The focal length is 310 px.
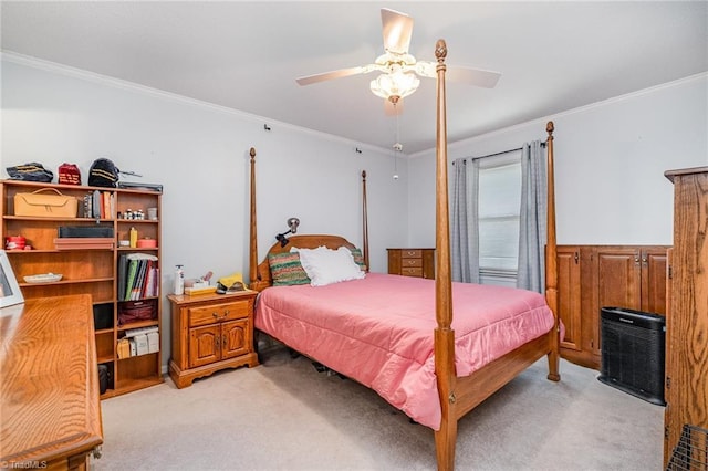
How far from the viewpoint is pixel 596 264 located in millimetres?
2875

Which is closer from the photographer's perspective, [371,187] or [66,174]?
[66,174]

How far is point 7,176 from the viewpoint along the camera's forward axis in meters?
2.23

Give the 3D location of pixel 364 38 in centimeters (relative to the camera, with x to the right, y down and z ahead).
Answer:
(7, -130, 206)

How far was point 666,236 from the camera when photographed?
273 centimetres

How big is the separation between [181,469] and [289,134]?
3174mm

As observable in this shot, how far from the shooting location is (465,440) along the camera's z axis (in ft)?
6.14

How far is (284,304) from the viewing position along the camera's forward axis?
105 inches

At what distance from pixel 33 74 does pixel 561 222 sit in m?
4.85

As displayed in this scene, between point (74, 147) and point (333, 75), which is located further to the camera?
point (74, 147)

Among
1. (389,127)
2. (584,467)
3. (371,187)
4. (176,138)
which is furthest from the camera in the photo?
(371,187)

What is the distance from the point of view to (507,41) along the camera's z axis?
2104 mm

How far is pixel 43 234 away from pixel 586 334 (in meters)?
4.60

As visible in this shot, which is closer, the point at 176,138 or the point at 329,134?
the point at 176,138

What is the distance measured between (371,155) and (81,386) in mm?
4258

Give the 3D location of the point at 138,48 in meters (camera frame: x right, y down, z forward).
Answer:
(-1.49, -1.30, 2.17)

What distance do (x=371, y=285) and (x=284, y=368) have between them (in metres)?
1.12

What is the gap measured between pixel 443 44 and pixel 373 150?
10.3ft

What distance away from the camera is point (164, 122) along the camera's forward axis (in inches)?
113

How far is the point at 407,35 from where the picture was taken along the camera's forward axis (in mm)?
1656

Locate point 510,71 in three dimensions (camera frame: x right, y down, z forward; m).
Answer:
(1.24, -1.30, 2.48)

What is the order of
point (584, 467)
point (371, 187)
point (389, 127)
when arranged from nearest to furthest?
point (584, 467)
point (389, 127)
point (371, 187)

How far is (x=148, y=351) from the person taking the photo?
2.54 metres
